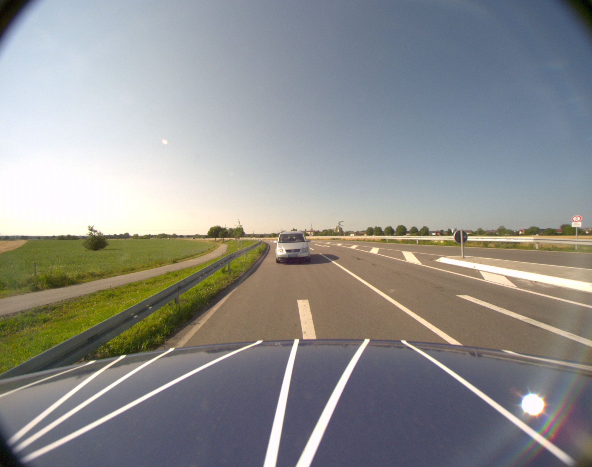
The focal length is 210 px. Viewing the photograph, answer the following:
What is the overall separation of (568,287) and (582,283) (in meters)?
0.68

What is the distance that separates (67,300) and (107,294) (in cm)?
113

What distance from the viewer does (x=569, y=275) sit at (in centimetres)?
601

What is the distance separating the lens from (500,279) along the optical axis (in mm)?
6514

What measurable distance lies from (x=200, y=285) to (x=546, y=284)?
30.0 feet

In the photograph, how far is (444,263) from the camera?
927 centimetres

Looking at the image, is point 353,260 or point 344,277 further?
point 353,260

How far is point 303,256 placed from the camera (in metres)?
10.5

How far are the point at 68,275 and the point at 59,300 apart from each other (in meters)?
6.33

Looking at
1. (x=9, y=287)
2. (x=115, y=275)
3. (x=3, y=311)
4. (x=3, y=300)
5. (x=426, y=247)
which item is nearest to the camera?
(x=3, y=311)

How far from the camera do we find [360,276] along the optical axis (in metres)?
7.66

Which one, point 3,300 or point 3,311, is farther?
point 3,300

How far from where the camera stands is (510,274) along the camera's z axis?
647 cm

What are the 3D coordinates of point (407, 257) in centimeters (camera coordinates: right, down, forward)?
(628, 124, 1180)

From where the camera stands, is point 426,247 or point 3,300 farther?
point 426,247

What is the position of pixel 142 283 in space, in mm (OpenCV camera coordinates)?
(-8371, 2571, 11235)

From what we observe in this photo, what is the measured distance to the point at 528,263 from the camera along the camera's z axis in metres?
8.90

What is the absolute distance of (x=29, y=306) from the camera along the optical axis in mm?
7286

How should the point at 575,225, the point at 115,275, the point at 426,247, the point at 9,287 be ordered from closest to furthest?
the point at 9,287 < the point at 115,275 < the point at 426,247 < the point at 575,225

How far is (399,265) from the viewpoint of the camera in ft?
31.3

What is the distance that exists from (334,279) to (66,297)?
35.5 ft

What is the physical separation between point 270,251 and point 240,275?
32.1 feet

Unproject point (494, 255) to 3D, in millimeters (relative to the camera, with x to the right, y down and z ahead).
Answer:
(10775, 1078, 11348)
